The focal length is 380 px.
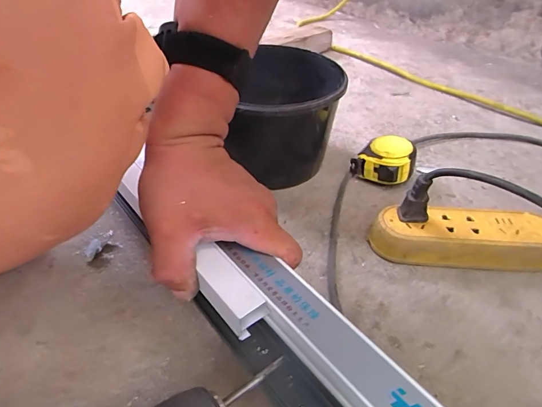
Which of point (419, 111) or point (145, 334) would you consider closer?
point (145, 334)

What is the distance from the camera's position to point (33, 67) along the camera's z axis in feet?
0.281

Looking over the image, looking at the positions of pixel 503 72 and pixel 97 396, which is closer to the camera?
pixel 97 396

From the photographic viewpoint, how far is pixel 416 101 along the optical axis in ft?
2.061

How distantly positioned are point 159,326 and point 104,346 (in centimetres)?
4.5

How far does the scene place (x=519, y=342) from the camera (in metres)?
0.303

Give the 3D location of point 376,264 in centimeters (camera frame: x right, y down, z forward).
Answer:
(10.0, 5.8, 36.4)

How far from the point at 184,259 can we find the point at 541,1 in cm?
84.8

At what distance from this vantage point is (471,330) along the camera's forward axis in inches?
12.26

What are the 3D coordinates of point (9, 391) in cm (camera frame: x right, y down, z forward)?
(-19.3, 13.9, 27.0)

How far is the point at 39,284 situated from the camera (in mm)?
341

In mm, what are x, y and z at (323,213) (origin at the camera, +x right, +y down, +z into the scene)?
(57, 11, 420)

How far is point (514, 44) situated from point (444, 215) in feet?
1.927

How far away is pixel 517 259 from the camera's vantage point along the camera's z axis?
1.138 feet

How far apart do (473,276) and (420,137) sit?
251 mm

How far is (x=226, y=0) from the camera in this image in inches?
8.94

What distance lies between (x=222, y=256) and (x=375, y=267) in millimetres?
178

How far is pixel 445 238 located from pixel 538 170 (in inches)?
7.95

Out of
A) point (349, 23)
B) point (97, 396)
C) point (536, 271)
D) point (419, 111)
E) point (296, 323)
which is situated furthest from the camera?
point (349, 23)

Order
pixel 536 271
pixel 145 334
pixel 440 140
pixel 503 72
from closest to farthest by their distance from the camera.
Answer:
pixel 145 334 < pixel 536 271 < pixel 440 140 < pixel 503 72

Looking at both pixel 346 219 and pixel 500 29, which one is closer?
pixel 346 219

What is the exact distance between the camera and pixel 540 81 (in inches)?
26.08

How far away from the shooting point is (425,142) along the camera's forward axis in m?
0.530
